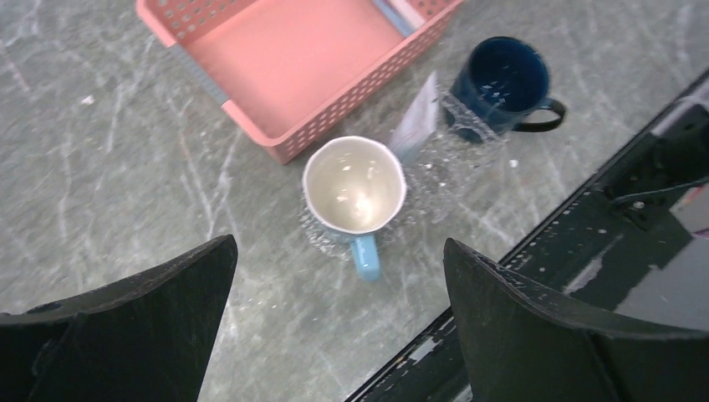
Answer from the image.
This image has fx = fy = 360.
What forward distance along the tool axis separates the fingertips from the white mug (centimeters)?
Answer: About 15.2 cm.
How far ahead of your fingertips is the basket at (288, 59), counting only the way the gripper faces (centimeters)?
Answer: About 33.4 cm.
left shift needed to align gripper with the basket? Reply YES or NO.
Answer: YES.
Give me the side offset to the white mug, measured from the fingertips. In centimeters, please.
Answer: Right 0.4 cm.
